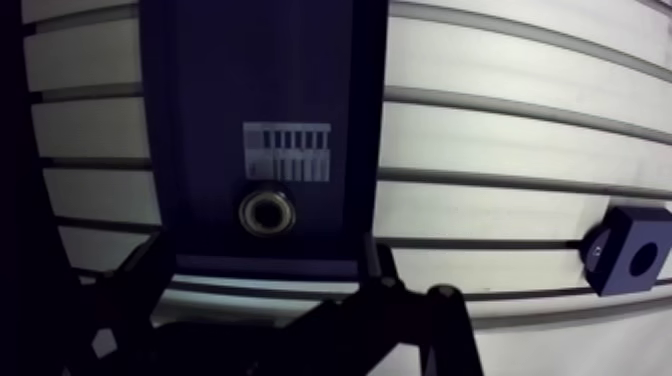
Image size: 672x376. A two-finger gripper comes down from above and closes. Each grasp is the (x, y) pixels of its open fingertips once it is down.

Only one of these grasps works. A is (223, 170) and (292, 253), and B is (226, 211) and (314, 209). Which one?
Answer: B

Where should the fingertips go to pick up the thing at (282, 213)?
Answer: [[226, 194], [311, 220]]

